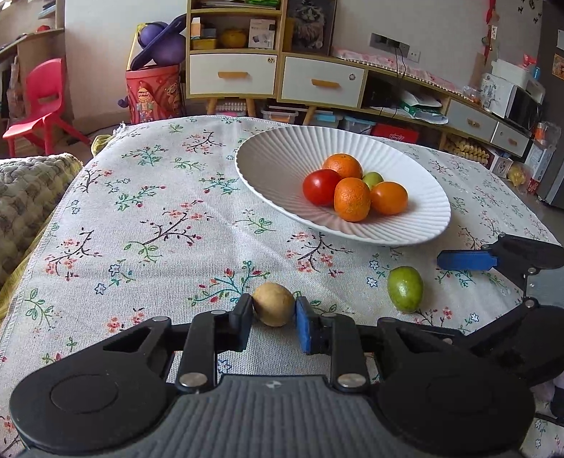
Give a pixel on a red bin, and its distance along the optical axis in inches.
column 153, row 93, 37 inches
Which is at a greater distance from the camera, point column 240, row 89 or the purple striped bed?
No purple striped bed in this image.
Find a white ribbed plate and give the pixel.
column 267, row 163
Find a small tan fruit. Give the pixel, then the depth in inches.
column 273, row 304, 5 inches
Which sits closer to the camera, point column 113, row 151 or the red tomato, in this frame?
The red tomato.
